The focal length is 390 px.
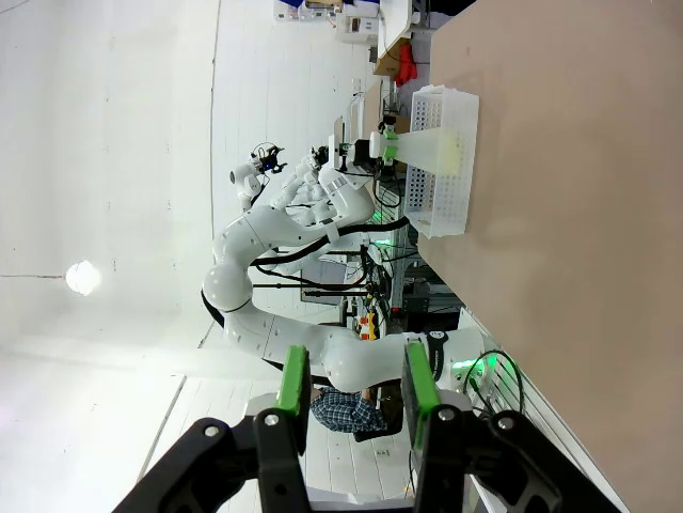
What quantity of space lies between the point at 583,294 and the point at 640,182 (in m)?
0.148

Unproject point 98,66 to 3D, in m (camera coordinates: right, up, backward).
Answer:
(-3.107, 2.489, -3.740)

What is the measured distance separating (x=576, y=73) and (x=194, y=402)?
12.886 ft

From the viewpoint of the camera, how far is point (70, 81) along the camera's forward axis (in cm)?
371.1

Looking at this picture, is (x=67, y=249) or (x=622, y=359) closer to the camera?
(x=622, y=359)

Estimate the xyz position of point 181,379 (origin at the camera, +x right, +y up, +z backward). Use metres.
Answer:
(-1.728, -1.246, -3.752)

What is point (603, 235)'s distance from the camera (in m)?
0.345

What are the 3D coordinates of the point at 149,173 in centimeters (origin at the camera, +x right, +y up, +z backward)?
(-242.9, 112.2, -433.5)

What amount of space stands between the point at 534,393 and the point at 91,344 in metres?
4.998

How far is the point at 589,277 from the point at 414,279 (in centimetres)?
181.7

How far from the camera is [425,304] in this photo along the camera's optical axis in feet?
7.093

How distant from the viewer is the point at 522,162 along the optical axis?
0.508 m

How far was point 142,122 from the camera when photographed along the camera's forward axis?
4115mm

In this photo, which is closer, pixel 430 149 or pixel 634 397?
pixel 634 397

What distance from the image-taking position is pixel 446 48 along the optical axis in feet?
2.527

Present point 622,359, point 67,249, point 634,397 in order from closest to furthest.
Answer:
point 634,397 < point 622,359 < point 67,249

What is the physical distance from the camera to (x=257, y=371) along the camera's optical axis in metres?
4.036

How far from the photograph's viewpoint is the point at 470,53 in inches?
25.70

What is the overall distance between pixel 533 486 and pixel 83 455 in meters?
3.840

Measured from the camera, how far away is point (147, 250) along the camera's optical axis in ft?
15.117

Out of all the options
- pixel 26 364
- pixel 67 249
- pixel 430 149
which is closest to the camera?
pixel 430 149

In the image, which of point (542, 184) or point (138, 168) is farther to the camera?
point (138, 168)

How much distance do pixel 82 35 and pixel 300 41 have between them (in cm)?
293.9
